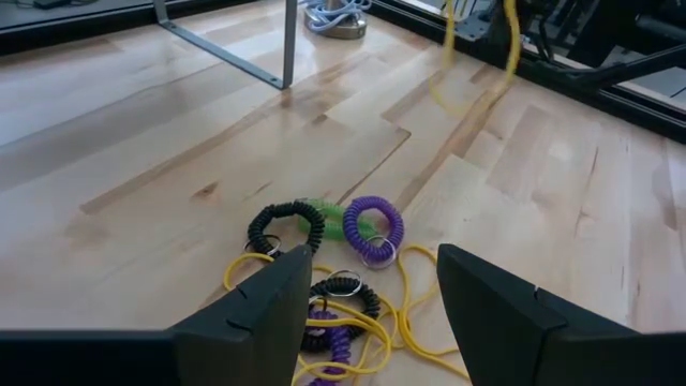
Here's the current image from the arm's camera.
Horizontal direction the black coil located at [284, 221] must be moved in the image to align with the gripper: right.
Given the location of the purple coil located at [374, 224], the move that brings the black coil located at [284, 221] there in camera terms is 2.6in right, 0.1in down and 0.3in forward.
